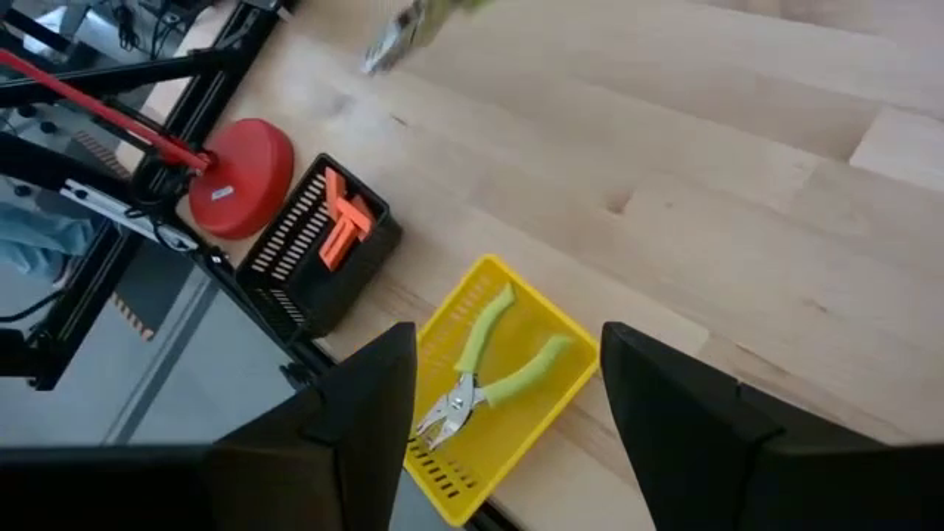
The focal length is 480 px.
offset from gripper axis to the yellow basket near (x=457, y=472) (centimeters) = left: 2.0 and down: 21.4
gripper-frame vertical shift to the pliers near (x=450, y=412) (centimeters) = down: 16.6
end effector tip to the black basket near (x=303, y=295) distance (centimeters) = 41.9
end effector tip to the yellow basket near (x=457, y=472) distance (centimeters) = 28.1
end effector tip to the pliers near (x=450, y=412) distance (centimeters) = 25.3
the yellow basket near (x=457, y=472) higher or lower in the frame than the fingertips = lower
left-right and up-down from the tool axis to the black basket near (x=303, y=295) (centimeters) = left: 18.1 and down: 14.6
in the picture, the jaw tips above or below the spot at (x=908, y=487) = above
